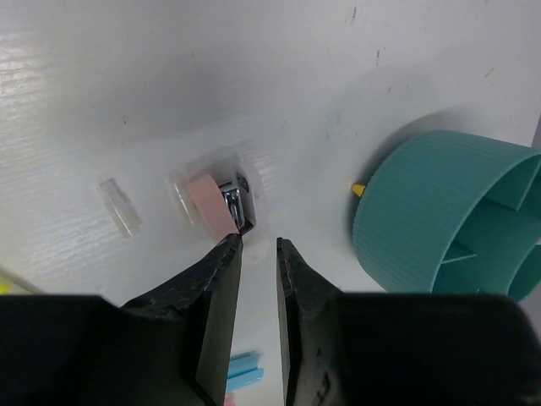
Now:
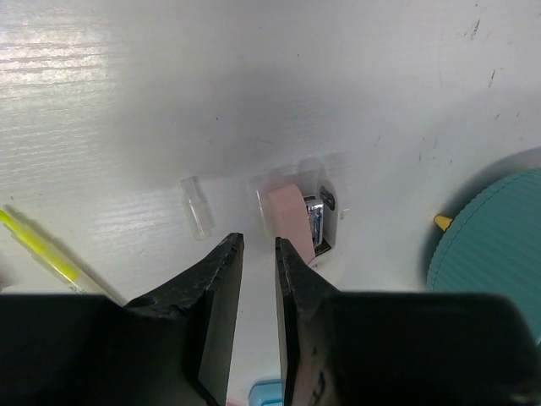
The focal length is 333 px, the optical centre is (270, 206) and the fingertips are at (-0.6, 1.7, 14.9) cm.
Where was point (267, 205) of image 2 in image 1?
[187, 197]
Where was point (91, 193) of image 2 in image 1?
[10, 207]
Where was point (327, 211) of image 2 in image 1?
[244, 193]
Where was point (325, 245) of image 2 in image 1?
[249, 225]
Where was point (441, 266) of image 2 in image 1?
[360, 228]
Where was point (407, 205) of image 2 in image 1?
[323, 178]
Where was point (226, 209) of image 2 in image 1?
[149, 205]
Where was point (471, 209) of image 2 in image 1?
[380, 174]
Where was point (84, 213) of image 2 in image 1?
[8, 227]
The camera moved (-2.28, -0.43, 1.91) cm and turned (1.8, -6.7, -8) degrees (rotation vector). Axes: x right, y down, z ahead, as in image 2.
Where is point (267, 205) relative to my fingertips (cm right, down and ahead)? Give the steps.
Same point in image 1: (187, 197)
Lens distortion: small
With the camera's turn undone = (187, 197) rotated by (-1.8, 6.7, 8) degrees = (229, 199)
Disparity in x = 229 - 267 = -38 px
Pixels from centre = 229 - 270 = -41 px
Depth = (focal length * move right - pixels from centre * move ahead) / disparity = (333 * (-2.28) - (-41) * 1.91) / (-38) = (-759.24 - (-78.31)) / (-38) = -680.93 / (-38) = 17.9 cm
Right of the camera = (x - centre x) * depth / focal length = (267 - 270) * 17.9 / 333 = -0.2 cm
Down from the camera = (y - centre y) * depth / focal length = (205 - 206) * 17.9 / 333 = -0.1 cm
From the fingertips = (right, down, depth) - fingertips = (-0.2, -0.1, 17.9) - (-0.6, 1.7, 14.9) = (0.4, -1.8, 3.0) cm
Between the fingers? no
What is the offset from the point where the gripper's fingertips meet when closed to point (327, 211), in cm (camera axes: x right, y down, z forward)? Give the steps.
Same point in image 1: (244, 193)
Lens distortion: small
With the camera's turn undone = (244, 193) rotated by (-1.8, 6.7, 8) degrees = (284, 203)
Disparity in x = 284 - 327 = -43 px
Pixels from centre = 284 - 270 = 14 px
Depth = (focal length * move right - pixels from centre * move ahead) / disparity = (333 * (-2.28) - 14 * 1.91) / (-43) = (-759.24 - 26.74) / (-43) = -785.98 / (-43) = 18.3 cm
Right of the camera = (x - centre x) * depth / focal length = (327 - 270) * 18.3 / 333 = 3.1 cm
Down from the camera = (y - centre y) * depth / focal length = (211 - 206) * 18.3 / 333 = 0.3 cm
From the fingertips = (right, down, depth) - fingertips = (3.1, 0.3, 18.3) - (-0.6, 1.7, 14.9) = (3.7, -1.4, 3.4) cm
Between the fingers? no
